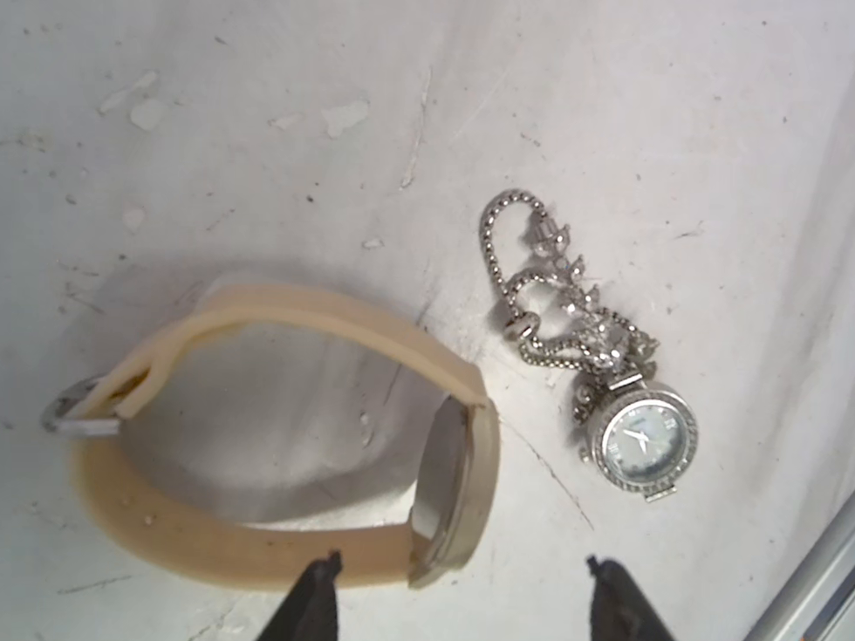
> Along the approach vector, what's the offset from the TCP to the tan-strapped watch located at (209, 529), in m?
Looking down the gripper's axis, the fingertips are behind the tan-strapped watch located at (209, 529) by 0.021 m.
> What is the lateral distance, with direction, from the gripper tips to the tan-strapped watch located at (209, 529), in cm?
Laterally, the tan-strapped watch located at (209, 529) lies away from the gripper tips by 5.3 cm left.
